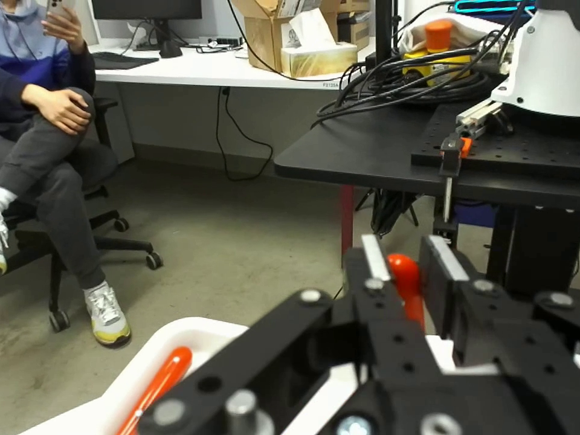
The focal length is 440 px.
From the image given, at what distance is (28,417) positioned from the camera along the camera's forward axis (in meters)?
1.23

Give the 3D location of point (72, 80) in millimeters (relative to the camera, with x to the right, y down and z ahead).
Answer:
(-727, -462, 1539)

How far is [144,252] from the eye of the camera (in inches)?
76.10

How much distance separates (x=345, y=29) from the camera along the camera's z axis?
1.69m

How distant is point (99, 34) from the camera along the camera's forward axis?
241.8cm

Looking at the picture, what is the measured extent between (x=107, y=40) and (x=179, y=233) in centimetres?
117.7

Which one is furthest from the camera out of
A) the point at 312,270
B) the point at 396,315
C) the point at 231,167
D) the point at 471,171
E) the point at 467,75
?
the point at 231,167

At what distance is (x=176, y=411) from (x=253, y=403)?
1.5cm

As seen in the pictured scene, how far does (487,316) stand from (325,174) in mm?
387

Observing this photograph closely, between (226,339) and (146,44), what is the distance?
2.20m

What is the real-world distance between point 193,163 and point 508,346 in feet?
8.90

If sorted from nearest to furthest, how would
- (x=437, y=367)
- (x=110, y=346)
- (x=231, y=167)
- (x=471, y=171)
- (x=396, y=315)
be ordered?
1. (x=437, y=367)
2. (x=396, y=315)
3. (x=471, y=171)
4. (x=110, y=346)
5. (x=231, y=167)

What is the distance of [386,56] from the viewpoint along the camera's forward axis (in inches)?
29.57

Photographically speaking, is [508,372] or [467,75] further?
[467,75]

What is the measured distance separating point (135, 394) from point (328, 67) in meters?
1.24

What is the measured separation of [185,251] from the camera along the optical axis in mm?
1909

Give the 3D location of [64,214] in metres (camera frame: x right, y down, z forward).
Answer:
(-0.645, -0.010, 1.320)

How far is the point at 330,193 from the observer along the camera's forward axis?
225.7cm

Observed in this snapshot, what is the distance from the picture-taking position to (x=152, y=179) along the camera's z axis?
265.5cm

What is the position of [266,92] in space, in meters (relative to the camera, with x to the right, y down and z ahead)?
(-0.120, -0.637, 2.274)

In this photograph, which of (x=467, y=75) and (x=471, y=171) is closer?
(x=471, y=171)

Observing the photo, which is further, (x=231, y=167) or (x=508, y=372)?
(x=231, y=167)

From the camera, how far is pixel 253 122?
239.8 centimetres
